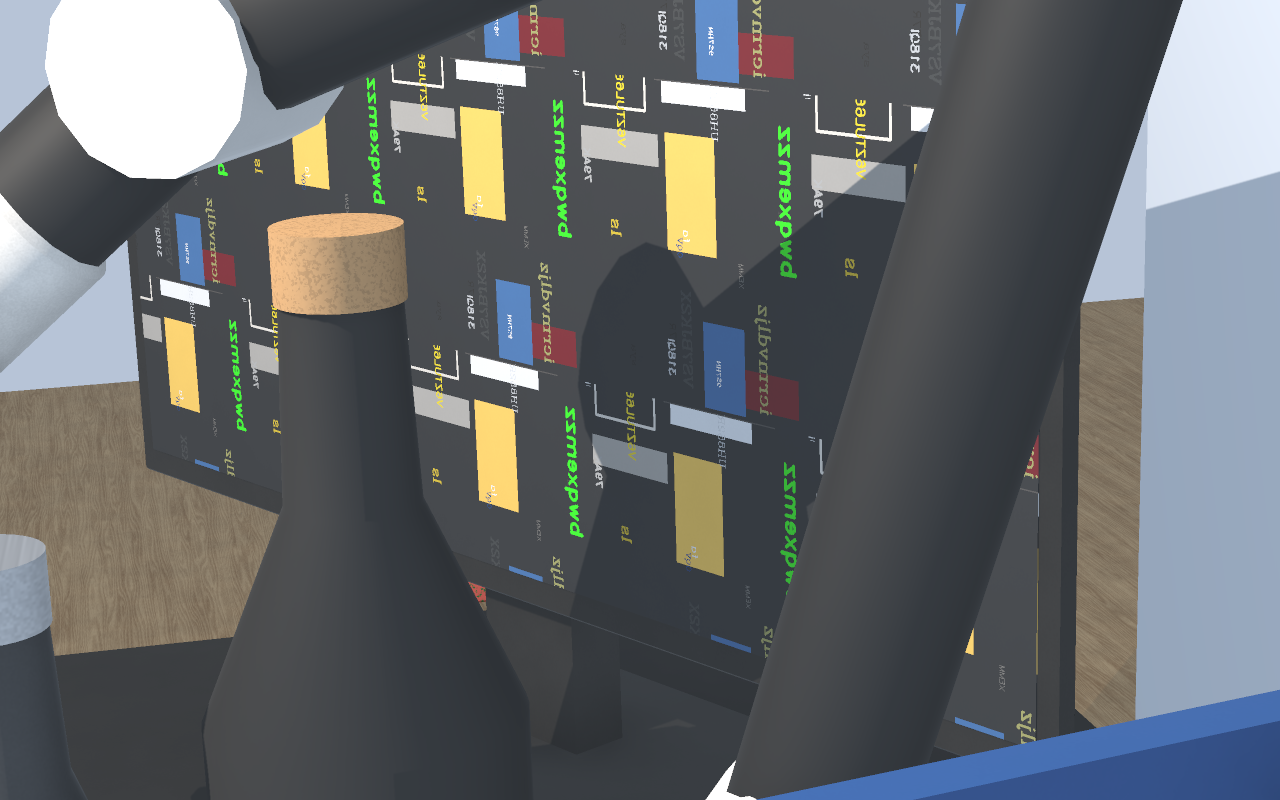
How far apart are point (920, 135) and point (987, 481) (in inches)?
7.31

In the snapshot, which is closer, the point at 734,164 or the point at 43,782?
the point at 43,782

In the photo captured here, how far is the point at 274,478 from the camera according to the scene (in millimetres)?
1107

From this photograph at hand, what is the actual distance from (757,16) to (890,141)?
2.77 inches

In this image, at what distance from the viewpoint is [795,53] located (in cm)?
81.2

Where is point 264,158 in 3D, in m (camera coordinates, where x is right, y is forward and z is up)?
(-0.163, 1.063, 0.105)

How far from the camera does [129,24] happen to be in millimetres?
717

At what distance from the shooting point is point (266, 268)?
1.08m

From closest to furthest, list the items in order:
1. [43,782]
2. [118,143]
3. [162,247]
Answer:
[43,782] → [118,143] → [162,247]

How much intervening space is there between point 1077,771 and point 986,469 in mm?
188

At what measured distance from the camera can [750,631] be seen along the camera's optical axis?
34.80 inches

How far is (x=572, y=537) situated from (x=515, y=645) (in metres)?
0.08

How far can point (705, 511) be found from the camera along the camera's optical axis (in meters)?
0.89

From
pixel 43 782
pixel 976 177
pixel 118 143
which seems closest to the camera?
pixel 43 782

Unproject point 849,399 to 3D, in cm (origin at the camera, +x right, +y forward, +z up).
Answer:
(5.5, 63.9, 0.0)

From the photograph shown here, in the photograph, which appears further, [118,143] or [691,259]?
[691,259]

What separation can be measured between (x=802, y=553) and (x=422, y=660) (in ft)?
0.48

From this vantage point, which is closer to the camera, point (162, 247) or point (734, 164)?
point (734, 164)

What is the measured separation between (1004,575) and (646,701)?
0.966 feet

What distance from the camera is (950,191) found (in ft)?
1.98

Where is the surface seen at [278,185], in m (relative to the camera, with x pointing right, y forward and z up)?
(-0.157, 1.059, 0.093)

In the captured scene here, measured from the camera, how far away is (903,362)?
0.62m

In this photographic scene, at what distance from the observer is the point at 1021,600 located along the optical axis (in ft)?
2.57
